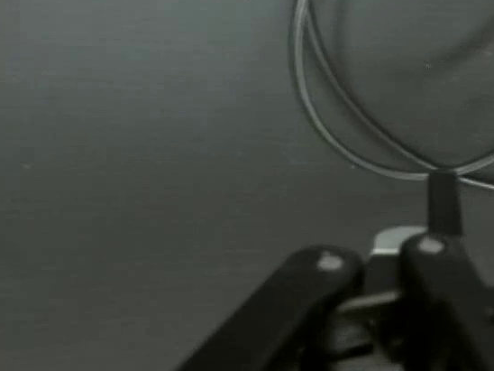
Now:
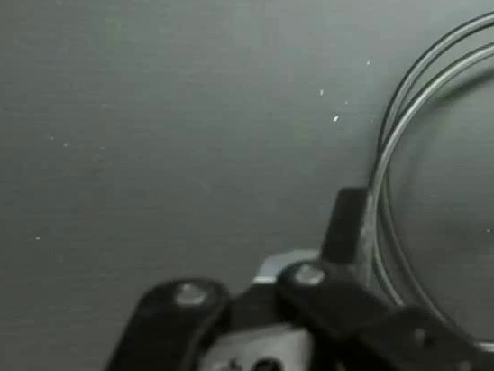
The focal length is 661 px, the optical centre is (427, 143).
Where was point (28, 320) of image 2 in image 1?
[47, 233]
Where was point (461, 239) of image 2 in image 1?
[404, 79]
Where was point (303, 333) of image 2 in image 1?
on the gripper
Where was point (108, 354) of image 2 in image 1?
[126, 244]
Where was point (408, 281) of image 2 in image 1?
[365, 127]
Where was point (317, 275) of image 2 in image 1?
on the gripper
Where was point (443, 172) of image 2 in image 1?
[370, 21]
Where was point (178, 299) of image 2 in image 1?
on the gripper
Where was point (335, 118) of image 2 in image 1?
out of view
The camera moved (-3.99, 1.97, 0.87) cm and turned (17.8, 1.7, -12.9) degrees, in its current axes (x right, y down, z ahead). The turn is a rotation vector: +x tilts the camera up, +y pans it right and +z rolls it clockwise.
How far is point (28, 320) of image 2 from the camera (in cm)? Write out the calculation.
In image 1: (47, 233)
Lens distortion: small
With the camera's turn undone = (47, 233) rotated by (-17.8, -1.7, 12.9) degrees = (-46, 358)
Shift in x = -46 - 28 = -74 px
Pixels from centre = -46 - 427 = -473 px
Depth = (focal length × move right - pixels from centre × move ahead) / shift = (661 × (-3.99) - (-473) × 0.87) / (-74) = (-2637.39 - (-411.51)) / (-74) = -2225.88 / (-74) = 30.1 cm
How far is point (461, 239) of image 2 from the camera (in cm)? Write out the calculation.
In image 1: (404, 79)
Lens distortion: small
With the camera's turn undone = (404, 79) rotated by (-17.8, -1.7, 12.9) degrees = (375, 279)
Shift in x = 375 - 461 = -86 px
Pixels from centre = 375 - 427 = -52 px
Depth = (focal length × move right - pixels from centre × move ahead) / shift = (661 × (-3.99) - (-52) × 0.87) / (-86) = (-2637.39 - (-45.24)) / (-86) = -2592.15 / (-86) = 30.1 cm
